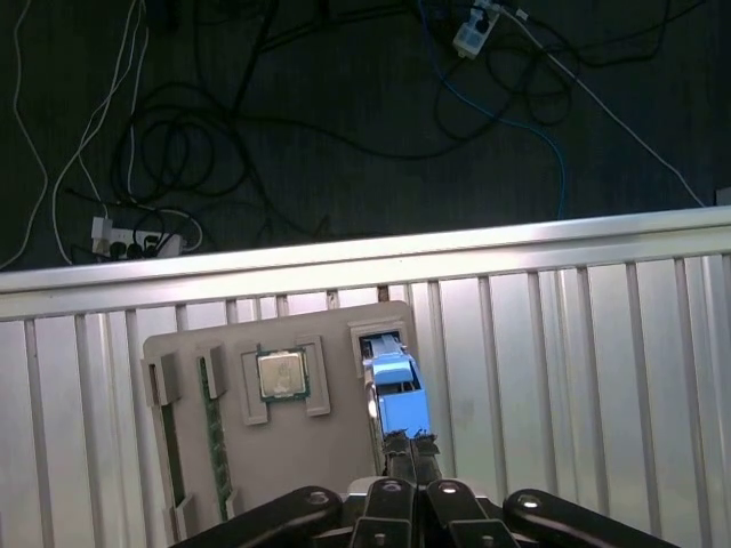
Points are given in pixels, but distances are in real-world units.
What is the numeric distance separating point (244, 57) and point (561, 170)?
2.863ft

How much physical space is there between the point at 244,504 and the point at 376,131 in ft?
3.26

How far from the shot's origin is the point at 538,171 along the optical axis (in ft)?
3.83

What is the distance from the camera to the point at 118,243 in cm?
114.2

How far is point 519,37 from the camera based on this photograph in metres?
1.17

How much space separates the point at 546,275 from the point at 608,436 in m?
0.14

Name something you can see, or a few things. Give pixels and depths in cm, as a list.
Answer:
- disk [394, 380]: 18.9 cm
- holder plate [287, 458]: 34.5 cm
- worktop [594, 344]: 35.5 cm
- grey tray [332, 458]: 34.5 cm

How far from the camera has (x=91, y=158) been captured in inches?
45.94

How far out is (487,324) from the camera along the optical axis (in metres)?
0.35

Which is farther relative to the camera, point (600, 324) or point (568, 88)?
point (568, 88)

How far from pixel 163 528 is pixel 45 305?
0.20m

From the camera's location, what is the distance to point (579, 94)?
117.2 centimetres

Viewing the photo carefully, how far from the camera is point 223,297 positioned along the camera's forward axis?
1.155 ft

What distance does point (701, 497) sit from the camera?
0.35 meters

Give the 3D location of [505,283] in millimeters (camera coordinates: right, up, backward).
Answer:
(110, -3, -355)

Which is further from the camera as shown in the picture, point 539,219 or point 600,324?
point 539,219

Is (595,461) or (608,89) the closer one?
(595,461)

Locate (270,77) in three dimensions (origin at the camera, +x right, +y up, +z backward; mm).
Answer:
(-246, 524, -1163)
